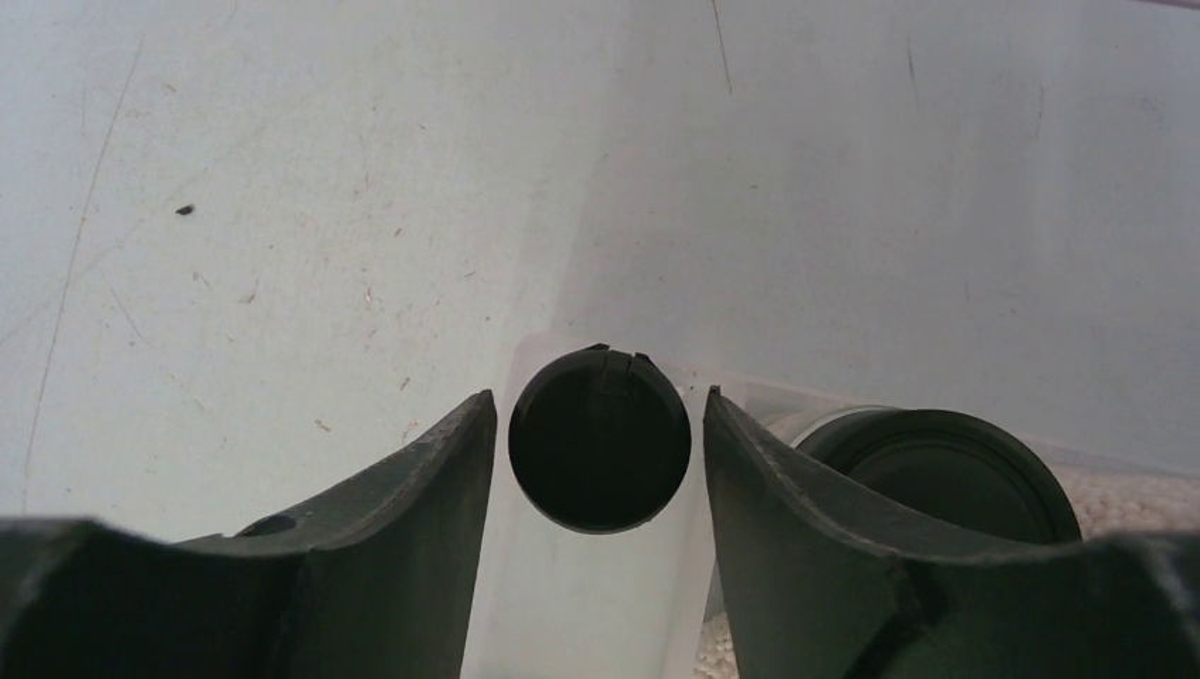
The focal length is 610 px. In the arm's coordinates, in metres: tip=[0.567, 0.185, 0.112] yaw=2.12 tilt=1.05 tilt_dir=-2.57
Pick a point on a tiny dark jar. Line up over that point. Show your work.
Tiny dark jar: pixel (600, 449)
Spot straight below the gripper: (598, 408)
Gap right in the picture: about 0.001 m
Gap up in the picture: about -0.009 m
Picture right, in the arm's axes = (cos(yaw), sin(yaw)) = (cos(2.12), sin(2.12)) = (-0.522, 0.853)
Picture up, in the arm's axes = (-sin(yaw), cos(yaw)) = (-0.853, -0.522)
Move = gap right * picture right + gap up * picture up = 0.001 * (-0.522, 0.853) + (-0.009) * (-0.853, -0.522) = (0.007, 0.006) m
Goal = tip + move = (0.567, 0.185) + (0.007, 0.006) = (0.574, 0.191) m
Length of the move = sqrt(0.007^2 + 0.006^2) = 0.009 m
Lined up already (within 0.02 m)? 0.009 < 0.02, so yes
